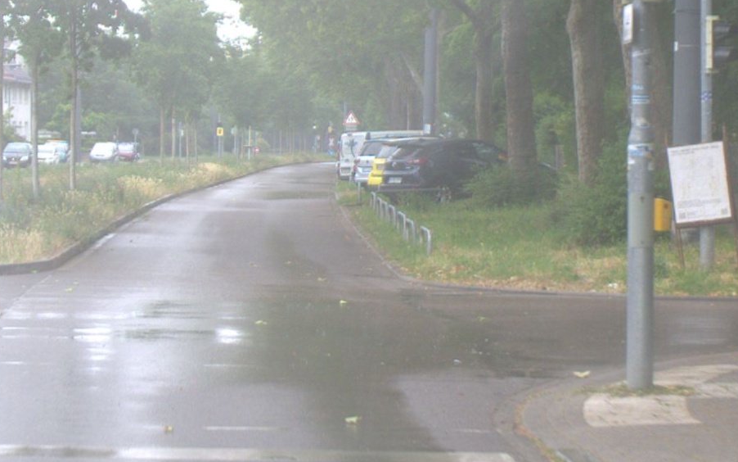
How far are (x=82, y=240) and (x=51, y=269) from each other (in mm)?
4672

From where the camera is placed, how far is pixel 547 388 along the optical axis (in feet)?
57.9

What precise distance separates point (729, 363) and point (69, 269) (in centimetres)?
1401

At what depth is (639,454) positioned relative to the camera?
13.8 metres

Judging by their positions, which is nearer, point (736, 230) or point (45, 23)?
point (736, 230)

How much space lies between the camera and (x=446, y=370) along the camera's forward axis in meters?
18.7

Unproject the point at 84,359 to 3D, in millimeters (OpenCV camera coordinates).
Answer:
(-3225, 1448, 31775)

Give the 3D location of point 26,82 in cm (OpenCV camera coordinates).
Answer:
(-467, -201, 3799)

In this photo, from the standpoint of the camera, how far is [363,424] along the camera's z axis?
51.1ft

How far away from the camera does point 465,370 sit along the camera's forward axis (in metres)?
18.8

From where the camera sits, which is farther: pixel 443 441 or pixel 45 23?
pixel 45 23

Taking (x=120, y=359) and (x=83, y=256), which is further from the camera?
(x=83, y=256)

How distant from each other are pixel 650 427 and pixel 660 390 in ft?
6.67

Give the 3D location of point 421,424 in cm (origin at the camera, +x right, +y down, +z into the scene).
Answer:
(28, 104, 1524)

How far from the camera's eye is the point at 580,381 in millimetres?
18127

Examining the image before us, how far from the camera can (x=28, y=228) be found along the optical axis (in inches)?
1345

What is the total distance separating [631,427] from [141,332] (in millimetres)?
17230

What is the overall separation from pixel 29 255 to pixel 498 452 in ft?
61.3

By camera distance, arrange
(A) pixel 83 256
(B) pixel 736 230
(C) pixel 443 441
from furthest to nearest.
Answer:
(A) pixel 83 256 → (B) pixel 736 230 → (C) pixel 443 441

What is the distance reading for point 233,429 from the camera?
592 inches

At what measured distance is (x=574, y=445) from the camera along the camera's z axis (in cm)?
1429

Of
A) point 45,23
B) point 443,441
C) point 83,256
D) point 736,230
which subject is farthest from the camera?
point 45,23

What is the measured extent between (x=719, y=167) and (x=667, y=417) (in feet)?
53.3
